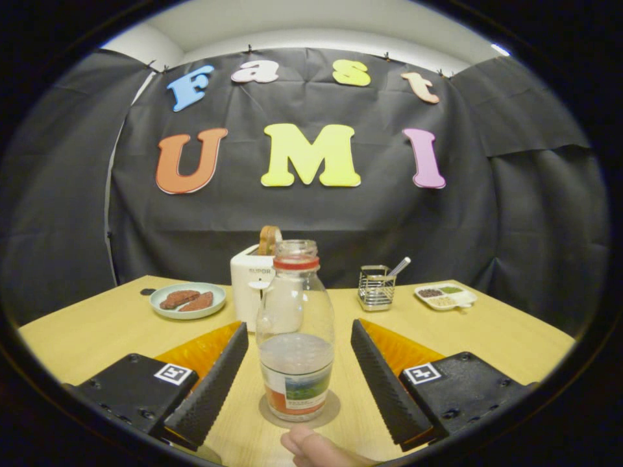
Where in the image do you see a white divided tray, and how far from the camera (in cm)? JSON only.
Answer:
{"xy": [444, 297], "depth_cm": 43.7}

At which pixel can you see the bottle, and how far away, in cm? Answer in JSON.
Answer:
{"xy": [294, 336], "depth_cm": 12.2}

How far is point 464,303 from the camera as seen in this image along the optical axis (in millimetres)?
385

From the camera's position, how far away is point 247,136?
691mm

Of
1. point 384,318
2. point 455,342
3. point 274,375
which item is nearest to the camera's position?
point 274,375

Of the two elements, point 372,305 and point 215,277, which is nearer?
point 372,305

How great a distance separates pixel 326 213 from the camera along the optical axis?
679 mm

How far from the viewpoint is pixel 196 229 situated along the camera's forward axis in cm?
66.3

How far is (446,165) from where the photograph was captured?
2.321ft

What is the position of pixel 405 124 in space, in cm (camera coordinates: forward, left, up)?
(71.3, -39.9, 52.0)

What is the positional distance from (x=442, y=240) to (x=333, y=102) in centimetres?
76.5

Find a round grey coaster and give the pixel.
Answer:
(329, 412)

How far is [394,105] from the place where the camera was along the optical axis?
720 millimetres

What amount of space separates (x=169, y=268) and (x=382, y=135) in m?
1.01

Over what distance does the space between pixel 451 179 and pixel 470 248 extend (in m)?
0.33

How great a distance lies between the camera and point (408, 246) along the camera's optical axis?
0.69 meters

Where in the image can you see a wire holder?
[376,288]

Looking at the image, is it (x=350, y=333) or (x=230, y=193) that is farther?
(x=230, y=193)

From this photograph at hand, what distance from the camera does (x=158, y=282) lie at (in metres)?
0.54

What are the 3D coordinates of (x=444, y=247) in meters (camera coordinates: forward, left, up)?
(0.703, -0.514, -0.056)

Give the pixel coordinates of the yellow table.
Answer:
(92, 331)

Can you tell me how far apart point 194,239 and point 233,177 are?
282mm

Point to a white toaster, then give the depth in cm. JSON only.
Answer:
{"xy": [249, 292], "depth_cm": 32.4}
